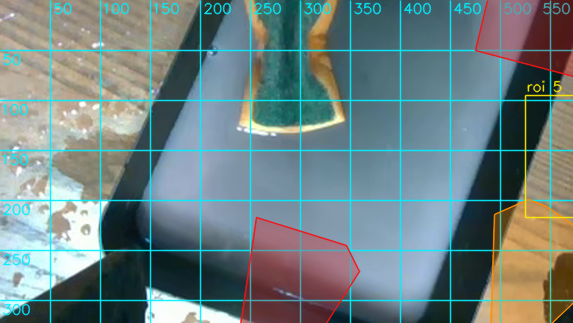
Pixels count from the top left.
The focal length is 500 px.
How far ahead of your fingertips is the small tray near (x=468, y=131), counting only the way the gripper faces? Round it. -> About 19 cm.
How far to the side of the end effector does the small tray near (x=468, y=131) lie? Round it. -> Right by 7 cm.
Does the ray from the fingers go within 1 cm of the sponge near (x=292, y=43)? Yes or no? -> No.
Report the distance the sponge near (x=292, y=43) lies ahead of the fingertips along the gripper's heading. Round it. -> About 16 cm.
